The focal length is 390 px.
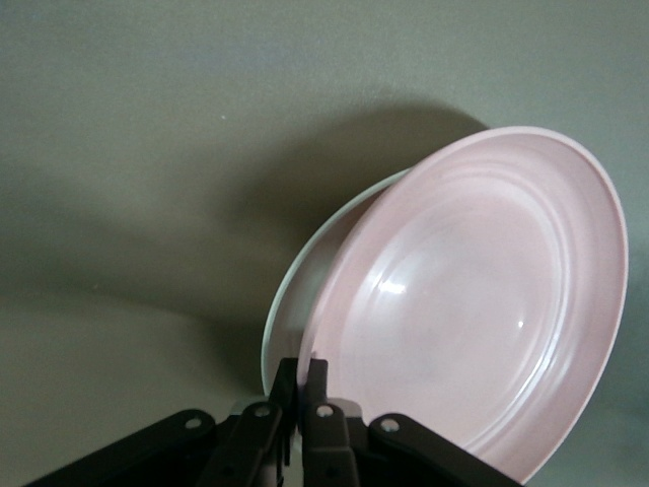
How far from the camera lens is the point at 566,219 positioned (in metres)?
0.204

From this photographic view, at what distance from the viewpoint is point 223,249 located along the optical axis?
18.4 centimetres

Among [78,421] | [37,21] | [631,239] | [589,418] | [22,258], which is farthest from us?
[589,418]

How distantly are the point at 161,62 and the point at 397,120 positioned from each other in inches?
3.99

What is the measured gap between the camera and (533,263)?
0.215 m

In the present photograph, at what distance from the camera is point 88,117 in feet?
0.487

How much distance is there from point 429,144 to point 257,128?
8.3 centimetres

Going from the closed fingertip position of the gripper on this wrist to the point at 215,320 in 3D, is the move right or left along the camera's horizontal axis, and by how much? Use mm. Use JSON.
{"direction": "left", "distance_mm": 46}

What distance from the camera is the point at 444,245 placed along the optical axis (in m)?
0.195

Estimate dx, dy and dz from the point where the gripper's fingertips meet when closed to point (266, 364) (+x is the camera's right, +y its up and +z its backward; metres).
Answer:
(-0.018, 0.008, -0.017)

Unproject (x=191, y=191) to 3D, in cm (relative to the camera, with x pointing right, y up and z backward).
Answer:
(-5.9, 2.4, -17.0)

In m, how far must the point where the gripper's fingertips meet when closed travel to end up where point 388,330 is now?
0.058

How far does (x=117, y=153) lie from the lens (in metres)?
0.156

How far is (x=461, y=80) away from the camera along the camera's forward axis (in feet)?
0.598

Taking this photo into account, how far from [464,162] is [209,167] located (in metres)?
0.110

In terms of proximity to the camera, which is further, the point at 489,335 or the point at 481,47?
the point at 489,335

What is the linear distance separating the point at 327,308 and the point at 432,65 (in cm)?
11.8

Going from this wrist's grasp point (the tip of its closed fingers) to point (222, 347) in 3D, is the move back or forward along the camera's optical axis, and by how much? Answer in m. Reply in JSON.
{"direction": "forward", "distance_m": 0.041}

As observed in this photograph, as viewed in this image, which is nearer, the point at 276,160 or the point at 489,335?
the point at 276,160

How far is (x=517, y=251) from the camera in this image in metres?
0.209

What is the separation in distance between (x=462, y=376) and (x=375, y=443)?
13.8cm

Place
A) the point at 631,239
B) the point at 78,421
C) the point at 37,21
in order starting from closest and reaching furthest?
the point at 37,21 < the point at 78,421 < the point at 631,239

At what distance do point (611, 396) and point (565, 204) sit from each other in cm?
21.6

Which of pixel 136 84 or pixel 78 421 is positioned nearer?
pixel 136 84

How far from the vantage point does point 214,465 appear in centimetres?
8.8

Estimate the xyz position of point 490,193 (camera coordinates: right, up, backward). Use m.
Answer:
(0.078, 0.026, -0.187)

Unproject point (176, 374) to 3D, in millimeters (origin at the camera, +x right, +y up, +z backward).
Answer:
(-79, -66, -205)
